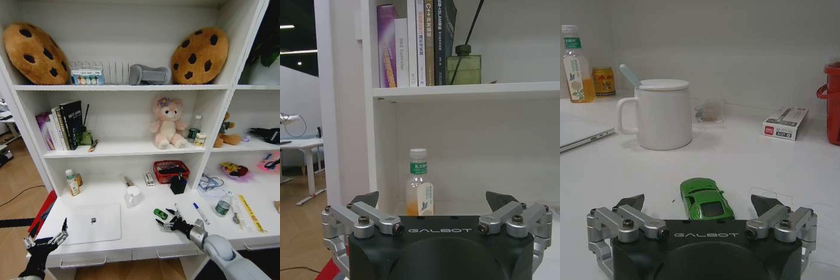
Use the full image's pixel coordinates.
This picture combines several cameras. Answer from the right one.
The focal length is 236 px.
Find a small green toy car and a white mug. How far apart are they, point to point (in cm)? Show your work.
Small green toy car: at (705, 199), depth: about 20.4 cm
White mug: at (660, 113), depth: about 33.7 cm
Offset in the image plane: about 10.7 cm
Depth offset = 33.7 - 20.4 = 13.3 cm
Distance = sqrt(offset in the image plane^2 + depth offset^2) = sqrt(10.7^2 + 13.3^2) = 17.1 cm
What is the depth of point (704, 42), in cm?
62.3
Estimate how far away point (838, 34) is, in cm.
44.7
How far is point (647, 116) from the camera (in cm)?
34.2
